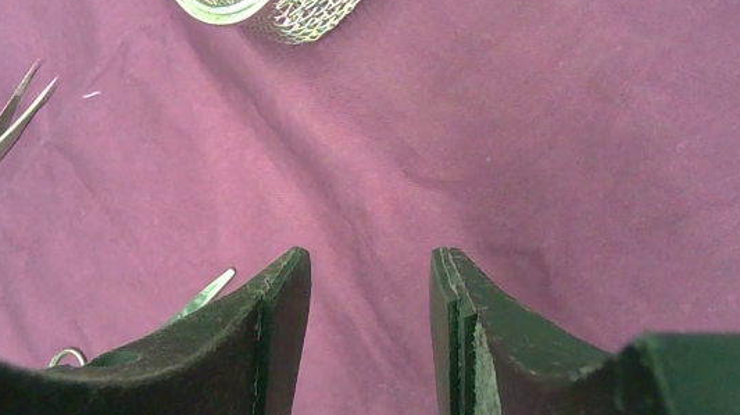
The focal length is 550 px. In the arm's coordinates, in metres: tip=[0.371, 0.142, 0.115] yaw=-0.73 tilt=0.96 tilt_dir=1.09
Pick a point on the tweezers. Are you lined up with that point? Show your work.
Tweezers: at (6, 128)
Where the gripper would land, going straight down: (444, 241)
Offset right in the image ≈ -0.262 m
Offset up in the image ≈ 0.062 m
Image right, in the arm's axes = (cos(yaw), sin(yaw)) = (cos(-0.73), sin(-0.73)) = (0.745, -0.667)
Image up, in the arm's axes = (-sin(yaw), cos(yaw)) = (0.667, 0.745)
Move = offset right × image right + offset up × image up = -0.262 × (0.745, -0.667) + 0.062 × (0.667, 0.745) = (-0.154, 0.221) m
New position = tip + move = (0.371, 0.142) + (-0.154, 0.221) = (0.217, 0.363) m
Length of the move = √((-0.154)² + 0.221²) = 0.269 m
Lined up (within 0.02 m)? 0.269 ≥ 0.02, so no
